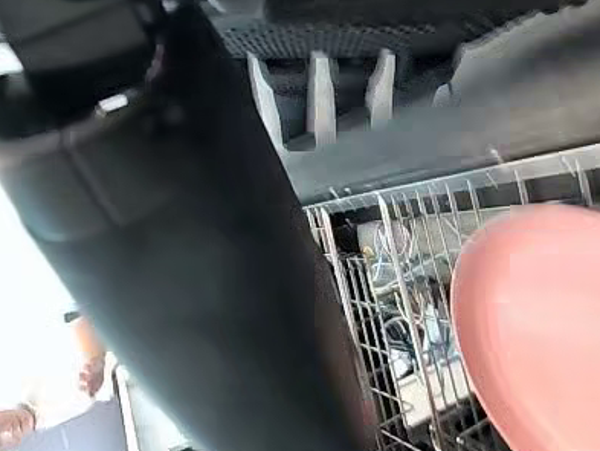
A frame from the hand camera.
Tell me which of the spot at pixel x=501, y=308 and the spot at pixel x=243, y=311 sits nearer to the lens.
The spot at pixel x=243, y=311.

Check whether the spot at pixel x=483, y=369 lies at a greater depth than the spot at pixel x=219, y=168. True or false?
True.

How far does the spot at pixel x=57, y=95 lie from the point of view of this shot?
Roughly 55 mm.

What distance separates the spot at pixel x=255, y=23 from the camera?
Roughly 64 mm.

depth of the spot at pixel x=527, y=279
Roughly 304 mm.

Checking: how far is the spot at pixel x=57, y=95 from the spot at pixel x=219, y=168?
Roughly 21 mm.

